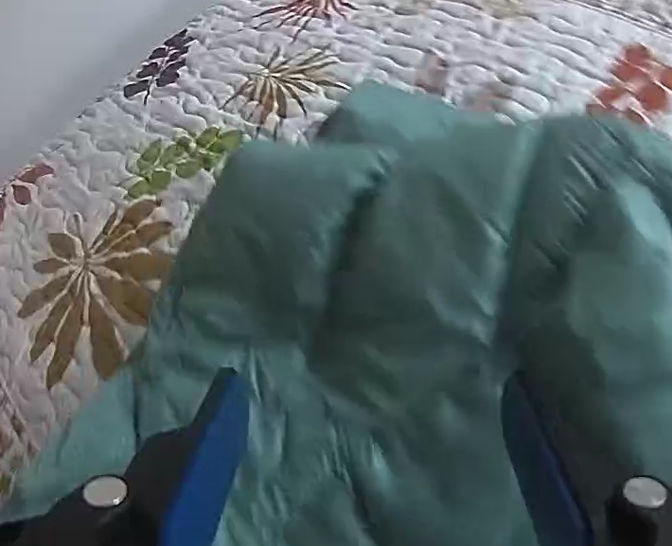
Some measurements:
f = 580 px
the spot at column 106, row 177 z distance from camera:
17.7 inches
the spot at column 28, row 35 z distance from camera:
32.2 inches
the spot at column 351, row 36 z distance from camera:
17.5 inches
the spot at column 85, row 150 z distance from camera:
18.9 inches
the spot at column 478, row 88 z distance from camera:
14.8 inches
